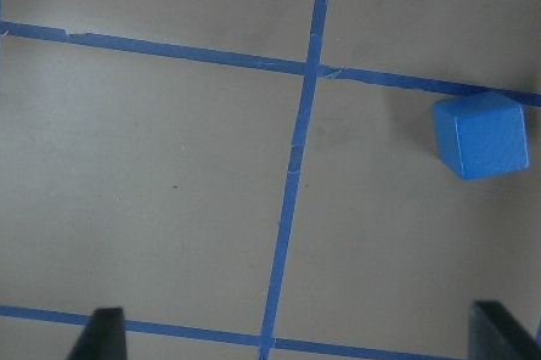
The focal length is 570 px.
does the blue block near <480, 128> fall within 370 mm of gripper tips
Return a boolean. true
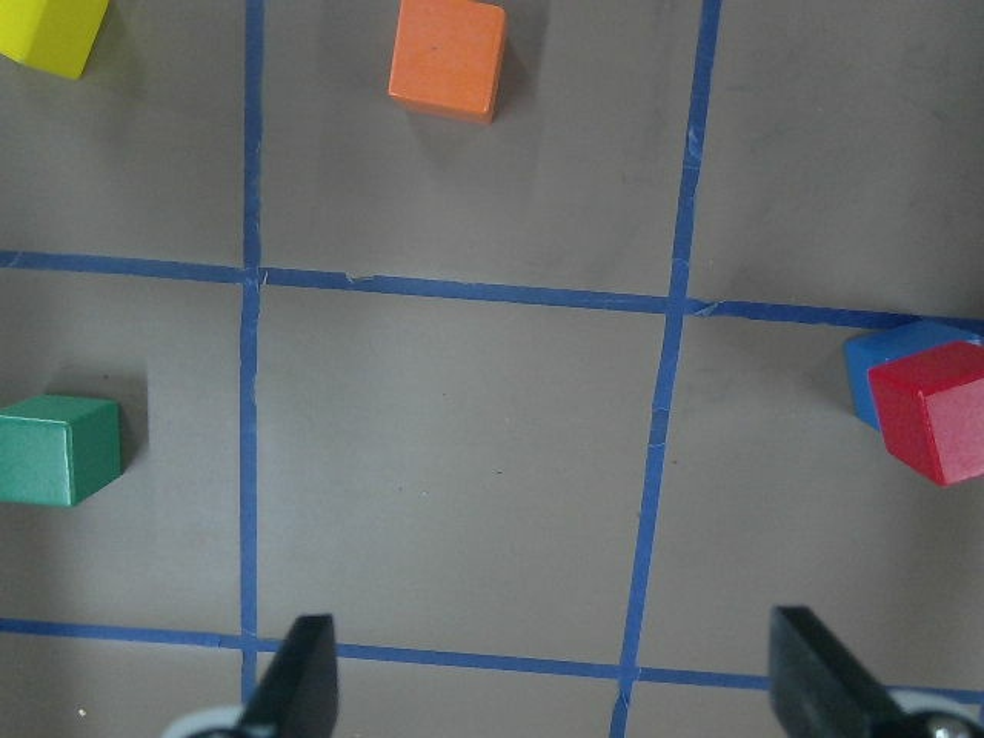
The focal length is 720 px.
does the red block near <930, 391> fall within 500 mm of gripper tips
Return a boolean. true
